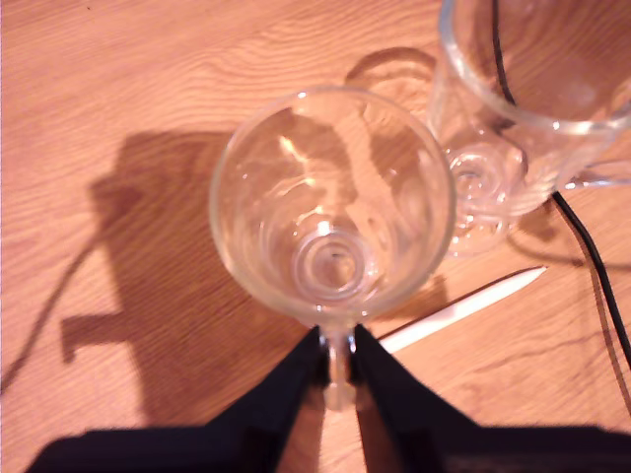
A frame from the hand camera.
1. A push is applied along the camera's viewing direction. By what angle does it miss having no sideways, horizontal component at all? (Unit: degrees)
12
